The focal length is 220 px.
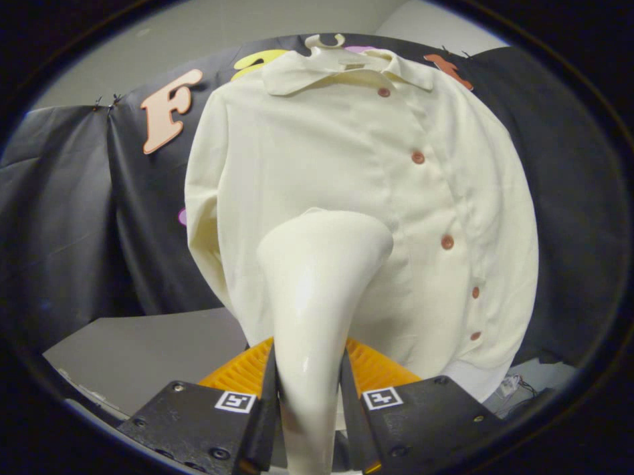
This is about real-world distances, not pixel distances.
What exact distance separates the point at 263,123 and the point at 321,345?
0.235 metres

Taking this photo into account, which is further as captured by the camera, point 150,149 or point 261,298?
point 150,149

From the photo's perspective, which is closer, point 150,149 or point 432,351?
point 432,351

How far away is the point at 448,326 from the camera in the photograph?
0.188 meters

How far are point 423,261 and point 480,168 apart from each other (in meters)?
0.143

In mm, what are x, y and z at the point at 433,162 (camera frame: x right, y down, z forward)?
(121, -90, 192)

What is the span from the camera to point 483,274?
0.652 feet

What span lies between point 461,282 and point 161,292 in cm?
73.6

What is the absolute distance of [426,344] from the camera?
190 mm

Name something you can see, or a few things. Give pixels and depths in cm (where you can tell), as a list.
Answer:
- black booth cloth (79, 218)
- garment steamer (316, 292): 11.4 cm
- grey bench (146, 352)
- hanger hook (318, 50)
- cream shirt (360, 198): 19.9 cm

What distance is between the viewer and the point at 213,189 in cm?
19.7

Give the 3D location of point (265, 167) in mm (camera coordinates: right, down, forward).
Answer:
(-50, -79, 199)

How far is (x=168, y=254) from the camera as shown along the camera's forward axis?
21.23 inches

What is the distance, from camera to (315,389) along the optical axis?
0.085 m

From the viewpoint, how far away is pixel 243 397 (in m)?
0.058

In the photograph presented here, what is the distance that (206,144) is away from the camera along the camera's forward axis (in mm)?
202

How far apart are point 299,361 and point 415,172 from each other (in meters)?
0.211

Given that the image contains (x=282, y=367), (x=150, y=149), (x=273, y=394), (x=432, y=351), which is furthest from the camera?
(x=150, y=149)
